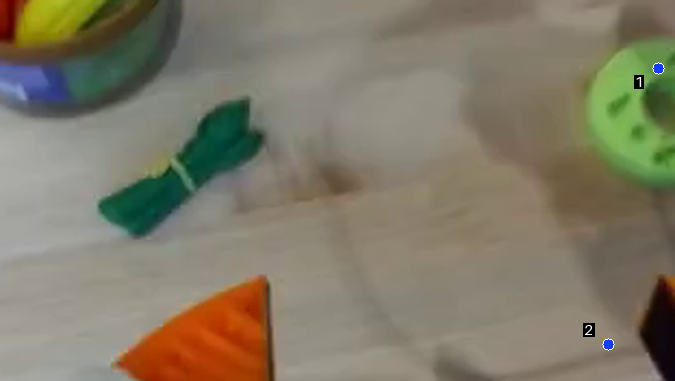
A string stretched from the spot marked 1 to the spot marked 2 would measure 165 millimeters.
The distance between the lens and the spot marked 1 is 488 millimeters.
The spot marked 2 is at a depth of 449 millimeters.
